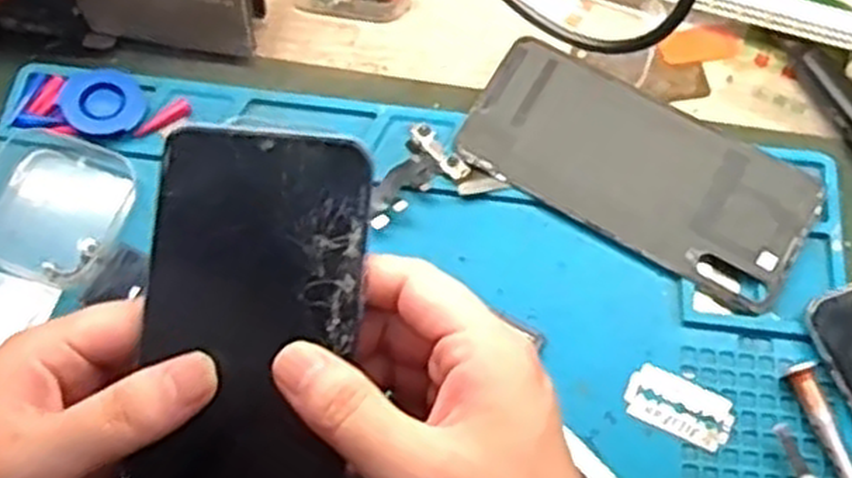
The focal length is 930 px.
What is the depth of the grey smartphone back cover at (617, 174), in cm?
41.3
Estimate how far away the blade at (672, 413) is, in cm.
37.4
